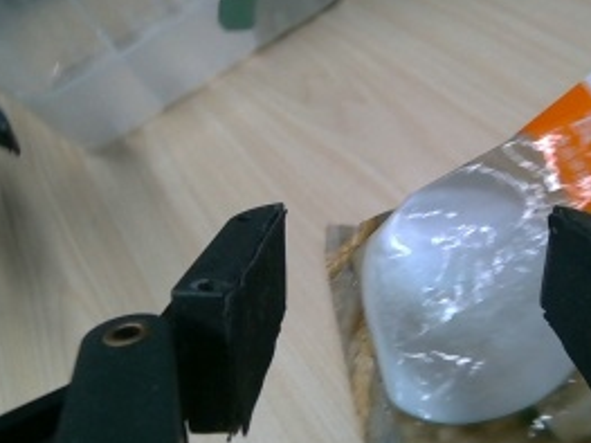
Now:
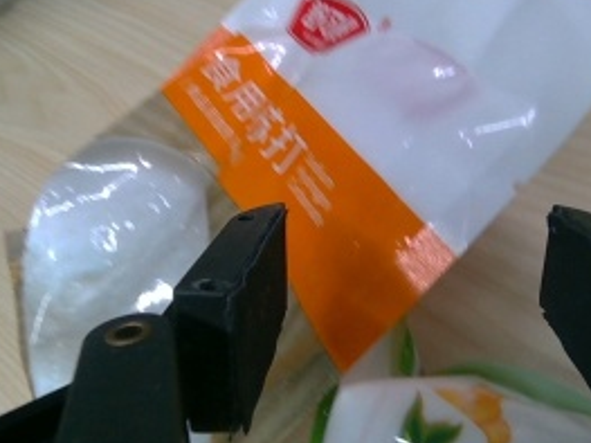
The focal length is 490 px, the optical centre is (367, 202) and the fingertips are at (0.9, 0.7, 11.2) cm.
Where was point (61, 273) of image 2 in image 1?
[425, 283]
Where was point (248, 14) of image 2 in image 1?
out of view
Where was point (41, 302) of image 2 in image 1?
[399, 306]
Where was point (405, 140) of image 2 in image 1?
out of view
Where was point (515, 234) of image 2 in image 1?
out of view
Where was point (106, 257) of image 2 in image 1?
[469, 279]
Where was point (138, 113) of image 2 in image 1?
[501, 149]
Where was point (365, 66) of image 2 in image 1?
out of view
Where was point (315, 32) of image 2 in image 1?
out of view
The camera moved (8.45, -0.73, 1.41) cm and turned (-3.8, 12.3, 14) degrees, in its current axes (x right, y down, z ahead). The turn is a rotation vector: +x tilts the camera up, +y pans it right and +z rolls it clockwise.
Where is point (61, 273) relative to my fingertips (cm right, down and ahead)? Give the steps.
In image 1: (425, 283)
Lens distortion: small
Without the rotation = (425, 283) rotated by (3.8, -12.3, -14) degrees = (334, 246)
Shift in x = 334 - 61 = 273 px
Pixels from centre = 334 - 367 = -33 px
Depth = (focal length × move right - pixels from centre × move ahead) / shift = (490 × 8.45 - (-33) × 1.41) / 273 = (4140.5 - (-46.53)) / 273 = 4187.03 / 273 = 15.3 cm
Right of the camera = (x - centre x) × depth / focal length = (61 - 367) × 15.3 / 490 = -9.6 cm
Down from the camera = (y - centre y) × depth / focal length = (273 - 202) × 15.3 / 490 = 2.2 cm
From the fingertips = (right, down, depth) - fingertips = (-9.6, 2.2, 15.3) - (0.9, 0.7, 11.2) = (-10.5, 1.5, 4.1) cm
Between the fingers? no
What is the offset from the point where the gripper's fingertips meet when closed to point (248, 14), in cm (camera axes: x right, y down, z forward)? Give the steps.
In image 1: out of view, so can't triangulate
Depth by eye ≈ 18.9 cm
Right of the camera = (x - centre x) × depth / focal length = (248 - 367) × 18.9 / 490 = -4.6 cm
Down from the camera = (y - centre y) × depth / focal length = (14 - 202) × 18.9 / 490 = -7.3 cm
From the fingertips = (right, down, depth) - fingertips = (-4.6, -7.3, 18.9) - (0.9, 0.7, 11.2) = (-5.5, -8.0, 7.7) cm
Between the fingers? no
